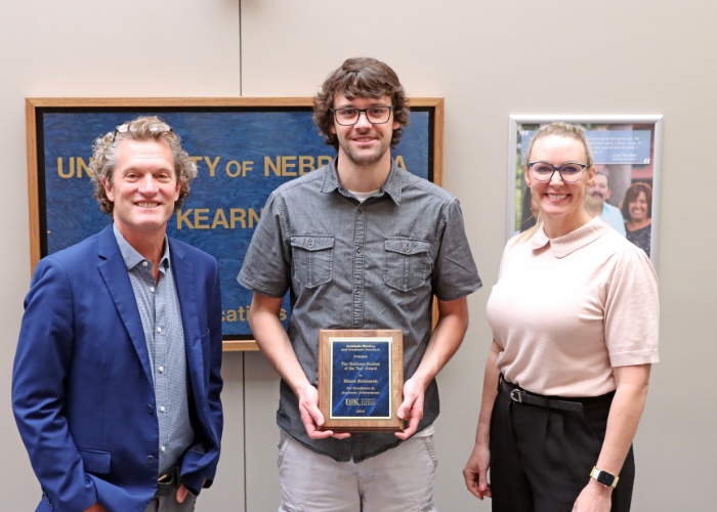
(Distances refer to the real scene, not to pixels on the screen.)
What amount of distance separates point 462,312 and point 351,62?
2.92ft

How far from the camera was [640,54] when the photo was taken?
2963 mm

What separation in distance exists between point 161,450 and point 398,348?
711mm

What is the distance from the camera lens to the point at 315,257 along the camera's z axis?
2123mm

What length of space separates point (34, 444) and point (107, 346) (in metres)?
0.29

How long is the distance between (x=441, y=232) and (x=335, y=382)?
1.93ft

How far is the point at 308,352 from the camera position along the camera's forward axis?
2143 mm

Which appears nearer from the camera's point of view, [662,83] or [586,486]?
[586,486]

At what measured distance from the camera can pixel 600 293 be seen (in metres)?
1.88

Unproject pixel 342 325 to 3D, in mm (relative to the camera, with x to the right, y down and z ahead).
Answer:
(-49, 214, 2111)

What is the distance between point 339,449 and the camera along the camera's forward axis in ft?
6.90

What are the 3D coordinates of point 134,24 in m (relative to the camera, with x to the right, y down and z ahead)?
(-0.94, -0.98, 2.87)

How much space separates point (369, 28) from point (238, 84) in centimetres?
61

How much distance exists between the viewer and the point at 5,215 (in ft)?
9.57

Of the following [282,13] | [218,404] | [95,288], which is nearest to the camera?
[95,288]

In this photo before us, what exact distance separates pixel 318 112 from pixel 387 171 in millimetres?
306

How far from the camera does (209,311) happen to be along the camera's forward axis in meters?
2.03

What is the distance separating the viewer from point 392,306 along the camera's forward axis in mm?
2119

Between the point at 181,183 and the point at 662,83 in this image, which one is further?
the point at 662,83

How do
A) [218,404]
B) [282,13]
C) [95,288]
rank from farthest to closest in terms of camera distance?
[282,13], [218,404], [95,288]

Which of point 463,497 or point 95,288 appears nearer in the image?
point 95,288

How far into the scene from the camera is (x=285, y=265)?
2.20 meters

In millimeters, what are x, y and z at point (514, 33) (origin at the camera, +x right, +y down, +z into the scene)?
(672, -959, 2934)
